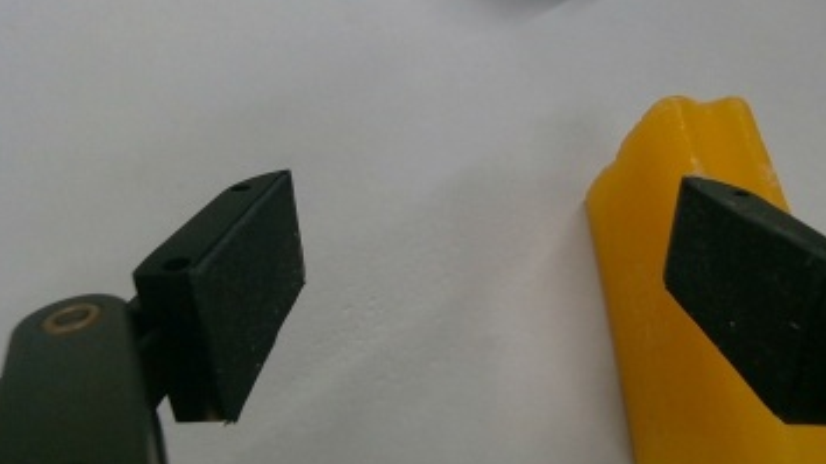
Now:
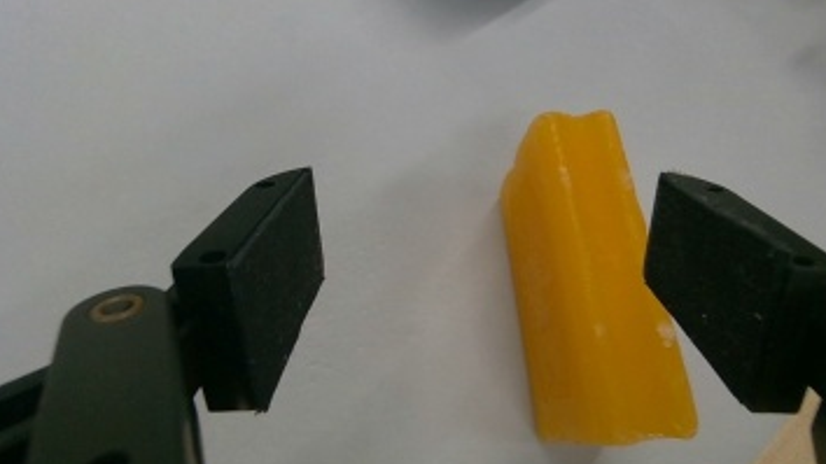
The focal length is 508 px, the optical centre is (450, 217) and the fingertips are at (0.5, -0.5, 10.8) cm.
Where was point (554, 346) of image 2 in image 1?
[675, 370]
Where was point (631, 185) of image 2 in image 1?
[776, 182]
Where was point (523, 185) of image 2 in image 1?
[631, 182]
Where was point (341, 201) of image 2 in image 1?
[409, 198]
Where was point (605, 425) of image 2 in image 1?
out of view
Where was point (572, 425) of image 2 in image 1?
out of view
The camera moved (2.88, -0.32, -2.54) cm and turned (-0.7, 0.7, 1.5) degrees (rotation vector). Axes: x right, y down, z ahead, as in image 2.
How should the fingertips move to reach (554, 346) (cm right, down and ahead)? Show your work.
Same point in image 1: (675, 370)
Lens distortion: small
Without the rotation = (675, 370) rotated by (0.7, -0.7, -1.5) degrees = (671, 357)
Parallax in x = 671 - 554 = 117 px
Pixels from centre = 671 - 450 = 221 px
Depth = (focal length * move right - pixels from centre * move ahead) / parallax = (508 * 2.88 - 221 * (-2.54)) / 117 = (1463.04 - (-561.34)) / 117 = 2024.38 / 117 = 17.3 cm
Right of the camera = (x - centre x) * depth / focal length = (554 - 450) * 17.3 / 508 = 3.5 cm
Down from the camera = (y - centre y) * depth / focal length = (346 - 217) * 17.3 / 508 = 4.4 cm
Offset = (right, down, depth) - fingertips = (3.5, 4.4, 17.3) - (0.5, -0.5, 10.8) = (3.0, 4.9, 6.5) cm
Between the fingers? no
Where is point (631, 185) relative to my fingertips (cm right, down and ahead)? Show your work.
Same point in image 1: (776, 182)
Lens distortion: small
Without the rotation = (776, 182) rotated by (0.7, -0.7, -1.5) degrees = (767, 168)
Parallax in x = 767 - 631 = 136 px
Pixels from centre = 767 - 450 = 317 px
Depth = (focal length * move right - pixels from centre * move ahead) / parallax = (508 * 2.88 - 317 * (-2.54)) / 136 = (1463.04 - (-805.18)) / 136 = 2268.22 / 136 = 16.7 cm
Right of the camera = (x - centre x) * depth / focal length = (631 - 450) * 16.7 / 508 = 6.0 cm
Down from the camera = (y - centre y) * depth / focal length = (185 - 217) * 16.7 / 508 = -1.1 cm
Offset = (right, down, depth) - fingertips = (6.0, -1.1, 16.7) - (0.5, -0.5, 10.8) = (5.5, -0.6, 5.9) cm
Between the fingers? no
